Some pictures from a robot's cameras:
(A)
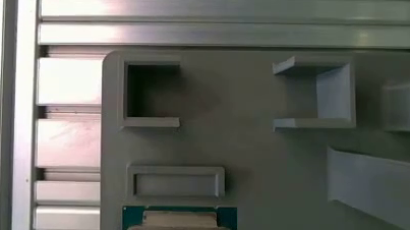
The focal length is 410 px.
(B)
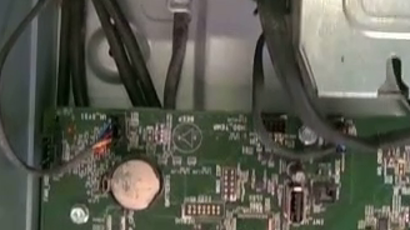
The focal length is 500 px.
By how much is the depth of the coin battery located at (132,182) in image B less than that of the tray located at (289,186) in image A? 4.9 cm
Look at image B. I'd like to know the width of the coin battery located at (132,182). About 2.0 cm
